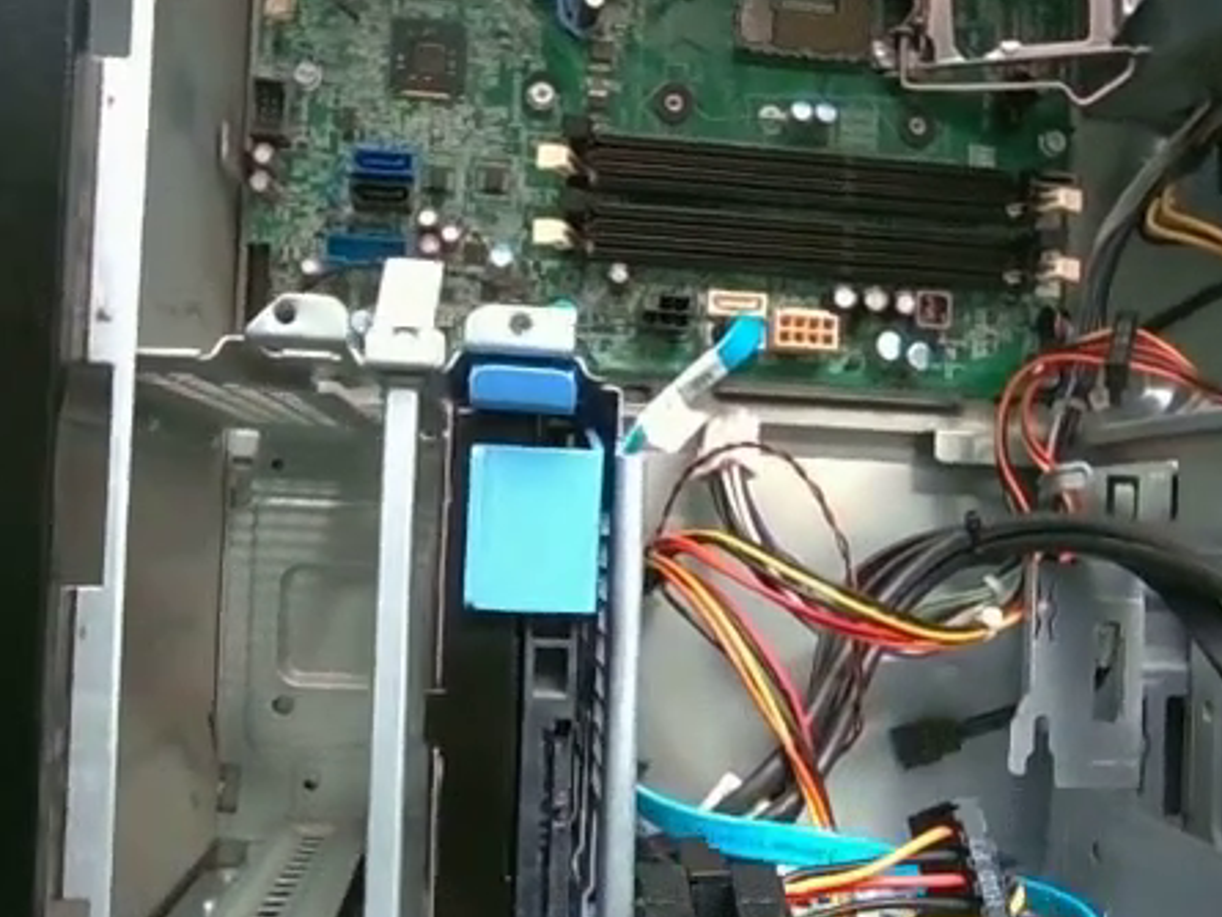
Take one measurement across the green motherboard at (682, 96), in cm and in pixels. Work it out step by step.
Real size ~ 24.1 cm
Edges: (256, 78), (1068, 113)
Size in the image = sqrt((1068 - 256)**2 + (113 - 78)**2) = 813 px
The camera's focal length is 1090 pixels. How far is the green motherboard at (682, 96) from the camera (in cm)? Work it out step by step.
Distance = focal length * real size / size in the image = 1090 * 24.1 / 813 = 32.3 cm
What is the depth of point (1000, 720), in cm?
33.7
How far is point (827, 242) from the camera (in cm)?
31.8
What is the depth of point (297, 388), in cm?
21.1
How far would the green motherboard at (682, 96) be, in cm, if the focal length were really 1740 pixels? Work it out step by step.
Distance = focal length * real size / size in the image = 1740 * 24.1 / 813 = 51.6 cm
